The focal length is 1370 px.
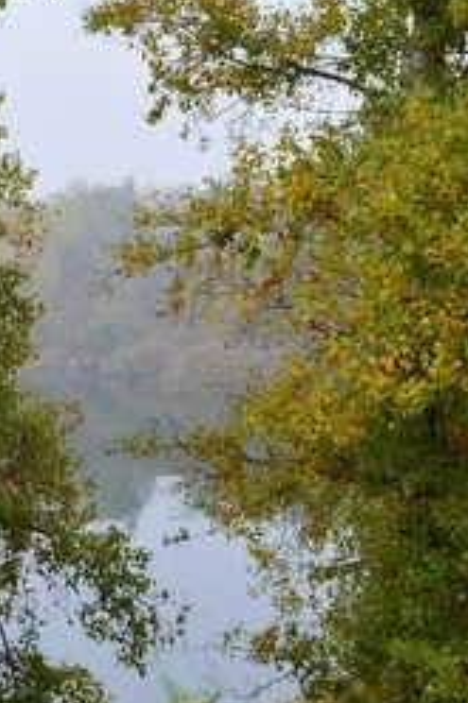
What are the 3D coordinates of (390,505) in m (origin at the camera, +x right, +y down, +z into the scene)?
(1.17, 1.17, 10.32)

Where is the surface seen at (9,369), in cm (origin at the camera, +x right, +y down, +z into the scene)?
(-202, 17, 1226)

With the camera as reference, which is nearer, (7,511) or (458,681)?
(458,681)

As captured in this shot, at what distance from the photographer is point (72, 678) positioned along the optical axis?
11.6 meters

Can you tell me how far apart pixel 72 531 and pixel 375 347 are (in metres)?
3.55

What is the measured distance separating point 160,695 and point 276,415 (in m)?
31.9

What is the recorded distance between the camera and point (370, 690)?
34.6 feet

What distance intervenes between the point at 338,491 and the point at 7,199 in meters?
4.10

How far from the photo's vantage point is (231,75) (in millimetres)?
12061

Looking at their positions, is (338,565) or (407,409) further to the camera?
(338,565)

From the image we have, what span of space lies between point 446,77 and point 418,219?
2.71 meters

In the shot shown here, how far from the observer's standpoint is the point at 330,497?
11574 mm

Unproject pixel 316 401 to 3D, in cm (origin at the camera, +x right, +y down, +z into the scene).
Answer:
(54, 33, 909)

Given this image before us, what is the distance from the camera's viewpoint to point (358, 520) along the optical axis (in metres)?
10.2

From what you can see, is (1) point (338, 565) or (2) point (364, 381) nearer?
(2) point (364, 381)

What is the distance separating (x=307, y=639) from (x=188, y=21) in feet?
17.6

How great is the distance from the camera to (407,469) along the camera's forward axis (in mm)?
10897

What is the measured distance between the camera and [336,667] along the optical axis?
1092cm

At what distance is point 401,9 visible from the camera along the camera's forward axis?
10.9m

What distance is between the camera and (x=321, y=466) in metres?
10.8

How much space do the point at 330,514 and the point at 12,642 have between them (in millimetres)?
3211
